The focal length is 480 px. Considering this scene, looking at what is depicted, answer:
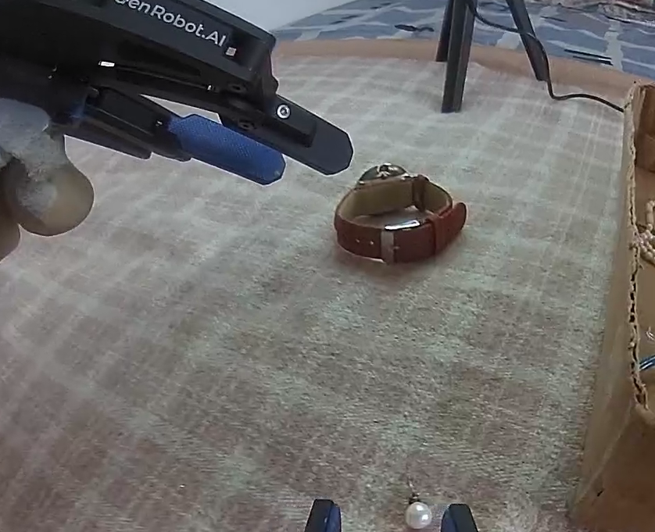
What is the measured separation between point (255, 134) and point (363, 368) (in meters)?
0.097

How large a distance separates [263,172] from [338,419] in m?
0.102

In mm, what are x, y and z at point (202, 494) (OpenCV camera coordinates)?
(-46, 78, 151)

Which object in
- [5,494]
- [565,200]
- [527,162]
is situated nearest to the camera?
[5,494]

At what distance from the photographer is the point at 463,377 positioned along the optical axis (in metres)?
0.169

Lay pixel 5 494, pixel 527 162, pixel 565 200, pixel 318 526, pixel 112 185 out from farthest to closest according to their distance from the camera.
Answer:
pixel 112 185, pixel 527 162, pixel 565 200, pixel 5 494, pixel 318 526

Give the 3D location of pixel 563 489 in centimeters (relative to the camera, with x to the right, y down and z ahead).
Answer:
(7.6, 7.0, 12.9)

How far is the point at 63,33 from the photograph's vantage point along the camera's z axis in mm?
106

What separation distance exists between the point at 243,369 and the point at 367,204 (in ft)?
0.366

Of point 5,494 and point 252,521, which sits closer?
point 252,521

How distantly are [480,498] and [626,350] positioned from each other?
70 mm

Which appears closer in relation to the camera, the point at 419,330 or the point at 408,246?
the point at 419,330

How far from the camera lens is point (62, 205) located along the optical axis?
0.461 ft

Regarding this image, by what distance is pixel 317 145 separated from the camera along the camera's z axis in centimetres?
18.2

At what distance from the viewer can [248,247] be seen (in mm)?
255

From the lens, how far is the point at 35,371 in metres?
0.218

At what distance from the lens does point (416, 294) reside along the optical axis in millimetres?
207

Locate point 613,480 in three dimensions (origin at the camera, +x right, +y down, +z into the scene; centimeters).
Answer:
(7.2, 5.1, 9.6)

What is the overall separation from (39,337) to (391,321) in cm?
19.5

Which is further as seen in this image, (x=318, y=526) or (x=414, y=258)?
(x=414, y=258)

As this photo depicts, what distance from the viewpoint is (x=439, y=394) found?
0.166 meters

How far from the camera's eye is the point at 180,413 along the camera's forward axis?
0.589ft

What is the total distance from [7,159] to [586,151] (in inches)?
12.85
